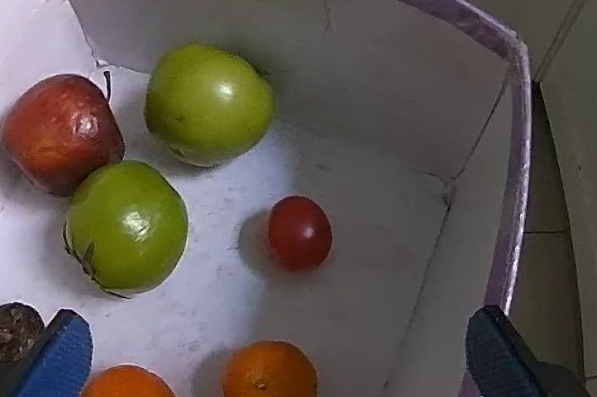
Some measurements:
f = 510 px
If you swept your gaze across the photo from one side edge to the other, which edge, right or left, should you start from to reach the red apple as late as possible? right
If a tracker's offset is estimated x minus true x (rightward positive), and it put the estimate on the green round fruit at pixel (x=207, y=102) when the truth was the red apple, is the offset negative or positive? positive
